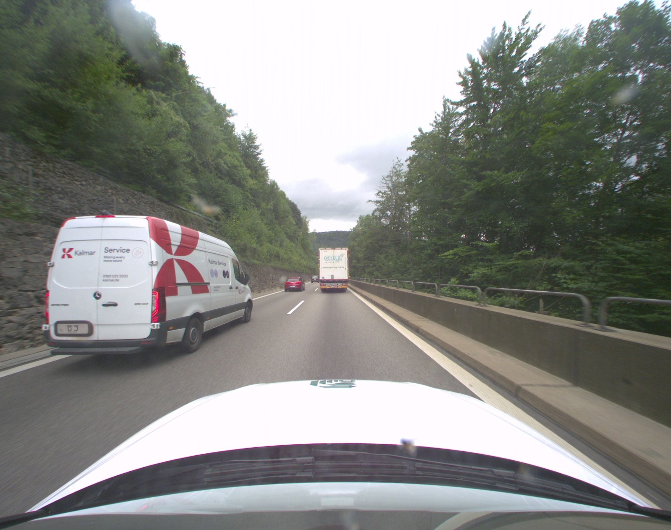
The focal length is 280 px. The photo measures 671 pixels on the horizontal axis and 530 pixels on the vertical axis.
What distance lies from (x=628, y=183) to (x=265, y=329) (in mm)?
18142

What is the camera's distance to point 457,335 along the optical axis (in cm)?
610

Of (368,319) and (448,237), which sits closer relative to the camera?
(368,319)

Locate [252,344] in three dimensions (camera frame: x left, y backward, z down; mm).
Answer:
(1852, -6120, 1753)

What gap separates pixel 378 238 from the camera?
52138mm

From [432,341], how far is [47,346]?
6.41 meters

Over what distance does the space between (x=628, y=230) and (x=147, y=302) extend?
675 inches

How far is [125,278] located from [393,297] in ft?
37.6

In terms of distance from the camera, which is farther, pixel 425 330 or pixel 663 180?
pixel 663 180

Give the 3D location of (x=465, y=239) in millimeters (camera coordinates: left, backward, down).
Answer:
(-8737, -18946, -1656)

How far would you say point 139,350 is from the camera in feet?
12.5

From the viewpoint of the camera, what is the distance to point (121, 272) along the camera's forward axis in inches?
145

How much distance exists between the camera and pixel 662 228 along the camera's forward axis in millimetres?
10127

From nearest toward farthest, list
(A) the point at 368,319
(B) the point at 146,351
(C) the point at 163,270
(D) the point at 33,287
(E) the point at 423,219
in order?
(D) the point at 33,287 → (B) the point at 146,351 → (C) the point at 163,270 → (A) the point at 368,319 → (E) the point at 423,219

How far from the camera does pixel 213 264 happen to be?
6.65 meters

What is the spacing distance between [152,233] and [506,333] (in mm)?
6149

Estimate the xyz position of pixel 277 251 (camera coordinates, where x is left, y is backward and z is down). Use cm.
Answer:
(782, -3748, -185)

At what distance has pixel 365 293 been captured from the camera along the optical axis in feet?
69.7

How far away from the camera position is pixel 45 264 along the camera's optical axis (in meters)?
3.32

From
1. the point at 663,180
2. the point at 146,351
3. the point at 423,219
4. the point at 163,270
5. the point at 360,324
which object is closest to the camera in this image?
the point at 146,351

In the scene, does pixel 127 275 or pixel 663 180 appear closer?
pixel 127 275

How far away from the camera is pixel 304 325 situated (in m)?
8.26

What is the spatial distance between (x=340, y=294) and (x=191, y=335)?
17811 millimetres
